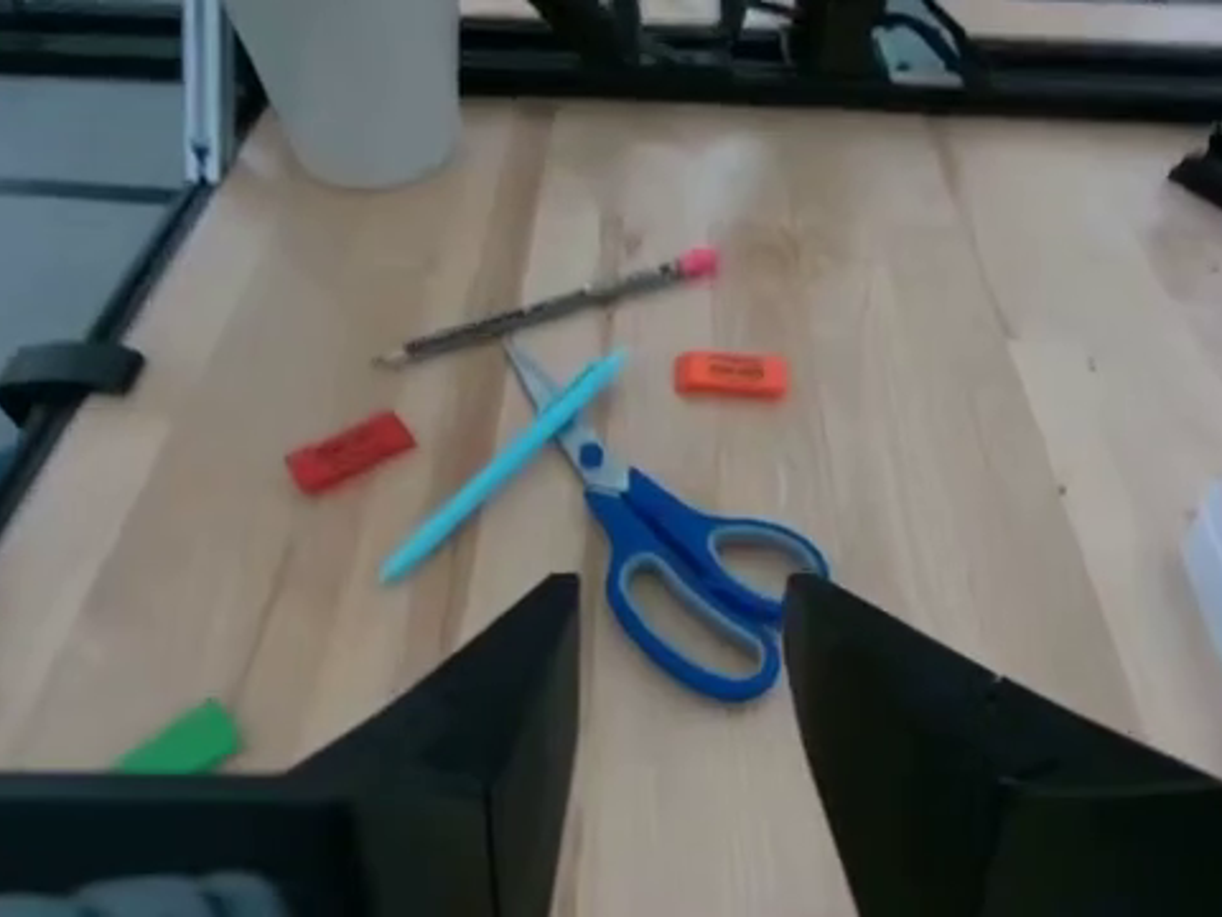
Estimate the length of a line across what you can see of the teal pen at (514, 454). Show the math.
Real size ≈ 14.1 cm
Endpoints: (381, 582), (622, 352)
Size in pixels = sqrt((622 - 381)^2 + (582 - 352)^2) = 333 px
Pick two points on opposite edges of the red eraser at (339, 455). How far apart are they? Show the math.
Real size ≈ 4.9 cm
Endpoints: (293, 478), (403, 426)
Size in pixels = sqrt((403 - 293)^2 + (478 - 426)^2) = 122 px
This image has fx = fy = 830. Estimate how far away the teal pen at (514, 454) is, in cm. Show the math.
Depth = focal length * real size / size in pixels = 830 * 14.1 / 333 = 35.1 cm
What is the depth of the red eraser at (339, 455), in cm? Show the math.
Depth = focal length * real size / size in pixels = 830 * 4.9 / 122 = 33.3 cm
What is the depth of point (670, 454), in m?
0.344
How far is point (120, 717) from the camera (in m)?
0.271
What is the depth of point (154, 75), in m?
0.536
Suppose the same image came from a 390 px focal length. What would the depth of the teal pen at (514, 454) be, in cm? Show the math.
Depth = focal length * real size / size in pixels = 390 * 14.1 / 333 = 16.5 cm
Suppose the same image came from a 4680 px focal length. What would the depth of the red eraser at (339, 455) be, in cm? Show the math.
Depth = focal length * real size / size in pixels = 4680 * 4.9 / 122 = 188.0 cm
